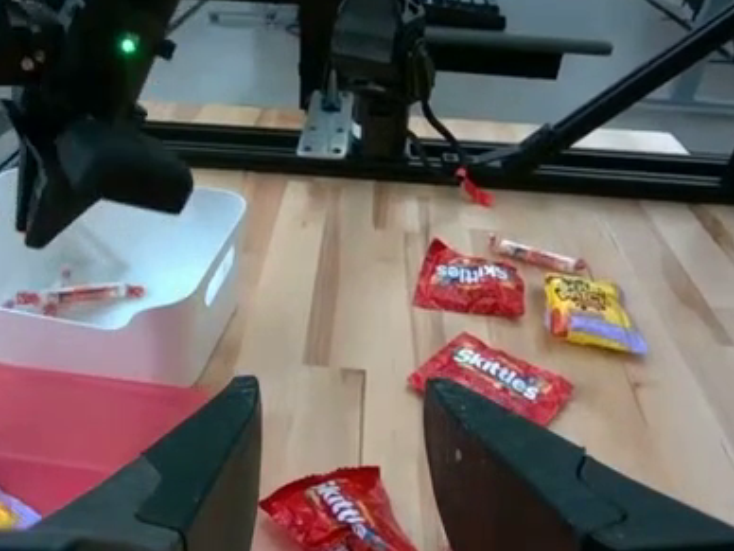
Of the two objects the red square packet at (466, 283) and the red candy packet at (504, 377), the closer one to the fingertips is the red candy packet.
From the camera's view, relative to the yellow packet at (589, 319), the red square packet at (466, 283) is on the left.
